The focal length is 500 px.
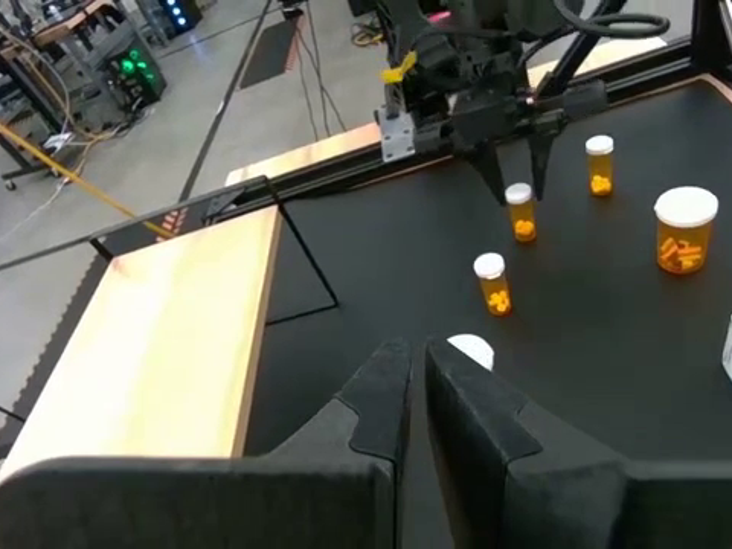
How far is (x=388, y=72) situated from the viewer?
2.099ft

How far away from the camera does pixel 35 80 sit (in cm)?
399.1

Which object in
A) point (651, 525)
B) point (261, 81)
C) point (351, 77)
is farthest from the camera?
point (261, 81)

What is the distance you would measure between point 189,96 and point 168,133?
0.599m

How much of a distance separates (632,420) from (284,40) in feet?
15.035

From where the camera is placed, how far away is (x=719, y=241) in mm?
451

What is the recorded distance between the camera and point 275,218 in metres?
0.465

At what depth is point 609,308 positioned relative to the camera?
1.454ft

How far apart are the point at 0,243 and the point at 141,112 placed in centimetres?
164.5

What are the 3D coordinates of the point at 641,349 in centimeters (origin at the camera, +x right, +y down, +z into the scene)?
(22.9, 6.3, 40.7)

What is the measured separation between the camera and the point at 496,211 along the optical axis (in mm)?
585

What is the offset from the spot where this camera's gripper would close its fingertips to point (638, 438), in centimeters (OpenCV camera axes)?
(19.1, 10.1, 25.1)

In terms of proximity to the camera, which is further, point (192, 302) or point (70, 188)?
point (70, 188)

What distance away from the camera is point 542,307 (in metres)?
0.470

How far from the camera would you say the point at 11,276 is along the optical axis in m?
2.869

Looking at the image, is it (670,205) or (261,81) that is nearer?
(670,205)

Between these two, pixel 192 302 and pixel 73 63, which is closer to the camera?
pixel 192 302

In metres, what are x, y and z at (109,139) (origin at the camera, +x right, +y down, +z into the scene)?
(-2.109, -1.106, 4.053)

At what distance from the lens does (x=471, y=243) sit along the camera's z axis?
22.14 inches

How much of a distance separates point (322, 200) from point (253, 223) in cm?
26.8

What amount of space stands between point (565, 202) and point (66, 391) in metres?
0.524

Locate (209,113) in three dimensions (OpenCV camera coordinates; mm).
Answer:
(-1156, -1187, 3659)

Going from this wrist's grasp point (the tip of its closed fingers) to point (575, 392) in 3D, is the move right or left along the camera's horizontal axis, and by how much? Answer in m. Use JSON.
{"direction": "right", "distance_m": 0.161}

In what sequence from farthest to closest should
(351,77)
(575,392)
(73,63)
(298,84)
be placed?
(73,63)
(298,84)
(351,77)
(575,392)

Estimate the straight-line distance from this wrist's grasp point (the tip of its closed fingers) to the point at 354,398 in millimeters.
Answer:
36

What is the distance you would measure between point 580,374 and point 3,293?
10.585 ft

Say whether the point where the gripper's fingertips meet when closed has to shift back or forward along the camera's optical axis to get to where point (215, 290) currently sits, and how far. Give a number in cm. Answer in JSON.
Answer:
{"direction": "forward", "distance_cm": 30.9}
